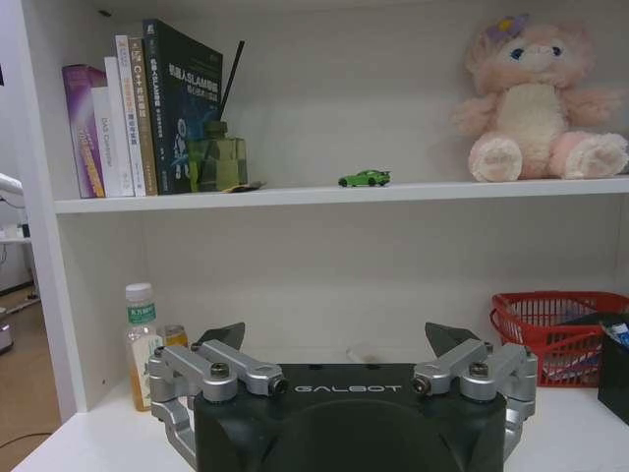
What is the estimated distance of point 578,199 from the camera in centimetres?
74.0

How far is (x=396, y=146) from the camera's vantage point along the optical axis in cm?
74.8

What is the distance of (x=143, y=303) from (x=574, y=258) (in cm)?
80.2

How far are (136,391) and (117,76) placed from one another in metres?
0.494

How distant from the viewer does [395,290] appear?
31.43 inches

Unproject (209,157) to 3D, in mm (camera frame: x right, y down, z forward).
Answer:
(-181, -139, 655)

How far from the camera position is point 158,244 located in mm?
820

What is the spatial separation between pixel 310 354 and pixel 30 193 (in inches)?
27.13

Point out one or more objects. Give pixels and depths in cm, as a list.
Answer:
- shelf (334, 195): 53.7 cm
- books (143, 109): 58.7 cm
- pink plush (540, 98): 60.2 cm
- green toy car (364, 177): 58.9 cm

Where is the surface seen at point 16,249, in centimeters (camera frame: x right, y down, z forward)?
(-312.8, 9.7, 399.0)

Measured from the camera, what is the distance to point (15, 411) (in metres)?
1.928

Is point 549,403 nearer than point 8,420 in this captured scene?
Yes

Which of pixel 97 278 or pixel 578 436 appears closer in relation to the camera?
pixel 578 436

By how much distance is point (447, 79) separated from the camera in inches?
28.32

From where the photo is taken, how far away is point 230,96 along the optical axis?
757 mm

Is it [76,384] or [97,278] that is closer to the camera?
[76,384]

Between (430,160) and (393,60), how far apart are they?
0.656 ft

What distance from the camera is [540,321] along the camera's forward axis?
76.7 cm
